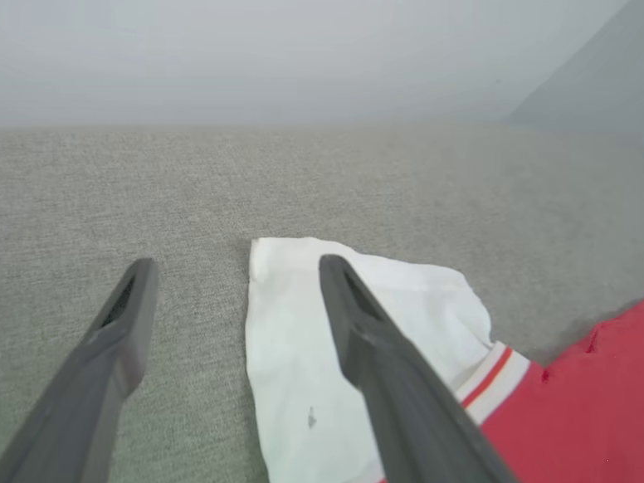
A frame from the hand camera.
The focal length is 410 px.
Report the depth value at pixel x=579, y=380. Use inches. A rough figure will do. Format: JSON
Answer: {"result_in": 12}
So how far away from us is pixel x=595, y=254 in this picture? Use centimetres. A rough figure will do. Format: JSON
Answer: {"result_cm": 41}
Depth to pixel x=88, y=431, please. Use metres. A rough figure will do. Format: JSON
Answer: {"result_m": 0.06}
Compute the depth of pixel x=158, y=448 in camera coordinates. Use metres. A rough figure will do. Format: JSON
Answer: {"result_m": 0.18}
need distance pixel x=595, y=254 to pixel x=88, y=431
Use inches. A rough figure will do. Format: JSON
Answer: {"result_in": 17}
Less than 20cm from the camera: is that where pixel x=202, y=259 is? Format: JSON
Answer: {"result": false}
